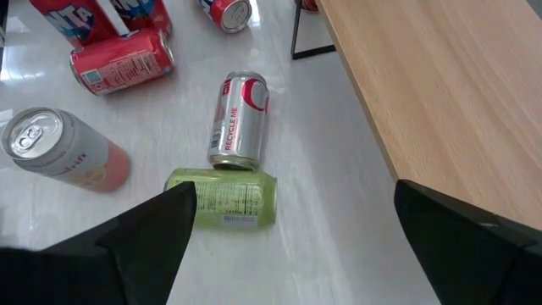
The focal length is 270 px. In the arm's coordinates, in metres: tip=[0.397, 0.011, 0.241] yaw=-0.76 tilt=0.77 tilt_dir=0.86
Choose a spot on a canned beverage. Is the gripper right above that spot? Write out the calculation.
Canned beverage: pixel (53, 145)
Going straight down, the gripper lands at: (286, 246)
Gap right in the image ~ -0.212 m
Gap up in the image ~ 0.075 m
Image right, in the arm's axes = (cos(yaw), sin(yaw)) = (cos(-0.76), sin(-0.76)) = (0.725, -0.689)
Image up, in the arm's axes = (-sin(yaw), cos(yaw)) = (0.689, 0.725)
Move = gap right * image right + gap up * image up = -0.212 * (0.725, -0.689) + 0.075 * (0.689, 0.725) = (-0.102, 0.200) m
New position = tip + move = (0.397, 0.011) + (-0.102, 0.200) = (0.295, 0.211) m
Distance to move = sqrt((-0.102)**2 + 0.200**2) = 0.225 m
Lined up (within 0.02 m)? 0.225 >= 0.02, so no
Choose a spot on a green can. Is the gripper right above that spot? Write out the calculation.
Green can: pixel (235, 194)
Going straight down, the gripper lands at: (286, 246)
Gap right in the image ~ -0.054 m
Gap up in the image ~ 0.047 m
Image right, in the arm's axes = (cos(yaw), sin(yaw)) = (cos(-0.76), sin(-0.76)) = (0.725, -0.689)
Image up, in the arm's axes = (-sin(yaw), cos(yaw)) = (0.689, 0.725)
Move = gap right * image right + gap up * image up = -0.054 * (0.725, -0.689) + 0.047 * (0.689, 0.725) = (-0.007, 0.071) m
New position = tip + move = (0.397, 0.011) + (-0.007, 0.071) = (0.390, 0.082) m
Distance to move = sqrt((-0.007)**2 + 0.071**2) = 0.071 m
Lined up (within 0.02 m)? 0.071 >= 0.02, so no
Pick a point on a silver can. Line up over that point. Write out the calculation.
Silver can: pixel (243, 97)
Going straight down, the gripper lands at: (286, 246)
Gap right in the image ~ -0.050 m
Gap up in the image ~ 0.163 m
Image right, in the arm's axes = (cos(yaw), sin(yaw)) = (cos(-0.76), sin(-0.76)) = (0.725, -0.689)
Image up, in the arm's axes = (-sin(yaw), cos(yaw)) = (0.689, 0.725)
Move = gap right * image right + gap up * image up = -0.050 * (0.725, -0.689) + 0.163 * (0.689, 0.725) = (0.076, 0.153) m
New position = tip + move = (0.397, 0.011) + (0.076, 0.153) = (0.473, 0.164) m
Distance to move = sqrt(0.076**2 + 0.153**2) = 0.171 m
Lined up to begin with (within 0.02 m)? 0.171 >= 0.02, so no
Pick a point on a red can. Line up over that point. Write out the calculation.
Red can: pixel (78, 17)
Going straight down, the gripper lands at: (286, 246)
Gap right in the image ~ -0.257 m
Gap up in the image ~ 0.260 m
Image right, in the arm's axes = (cos(yaw), sin(yaw)) = (cos(-0.76), sin(-0.76)) = (0.725, -0.689)
Image up, in the arm's axes = (-sin(yaw), cos(yaw)) = (0.689, 0.725)
Move = gap right * image right + gap up * image up = -0.257 * (0.725, -0.689) + 0.260 * (0.689, 0.725) = (-0.007, 0.366) m
New position = tip + move = (0.397, 0.011) + (-0.007, 0.366) = (0.390, 0.377) m
Distance to move = sqrt((-0.007)**2 + 0.366**2) = 0.366 m
Lined up to begin with (within 0.02 m)? 0.366 >= 0.02, so no
